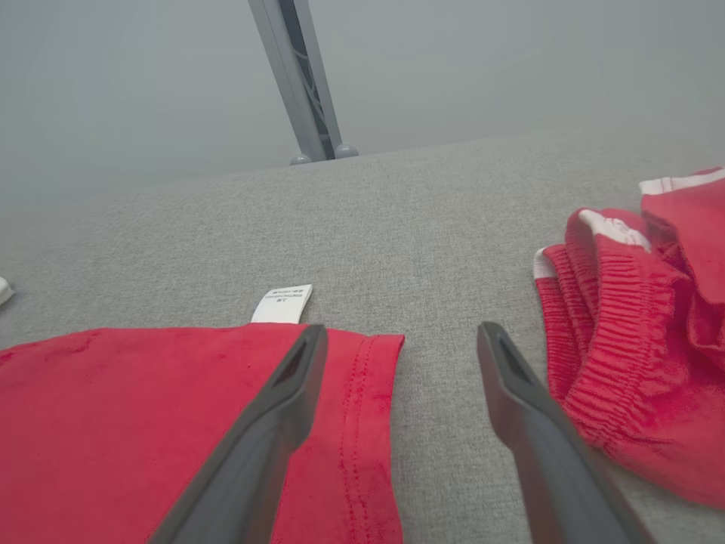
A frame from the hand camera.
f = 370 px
1. From the camera's point of view, which is nearer: the grey post at pixel (296,84) or point (468,167)?
Point (468,167).
2. From the camera's point of view, which is nearer: point (567,483) or point (408,216)?
Point (567,483).
3. From the camera's point of view, which is nearer: point (445,481) or point (451,44)?
Point (445,481).
